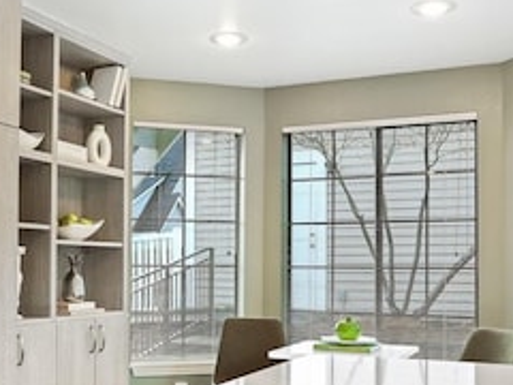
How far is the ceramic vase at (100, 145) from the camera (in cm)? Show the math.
Edges: (98, 123), (100, 166)
Actual size ≈ 23.9 cm
Apparent size = √((100 − 98)² + (166 − 123)²) = 43 px
Focal length ≈ 730 px
Depth = focal length × actual size ÷ apparent size = 730 × 23.9 ÷ 43 = 405.7 cm
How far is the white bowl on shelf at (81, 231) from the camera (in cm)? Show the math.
Edges: (57, 232), (103, 225)
Actual size ≈ 24.3 cm
Apparent size = √((103 − 57)² + (232 − 225)²) = 47 px
Depth = focal length × actual size ÷ apparent size = 730 × 24.3 ÷ 47 = 377.4 cm
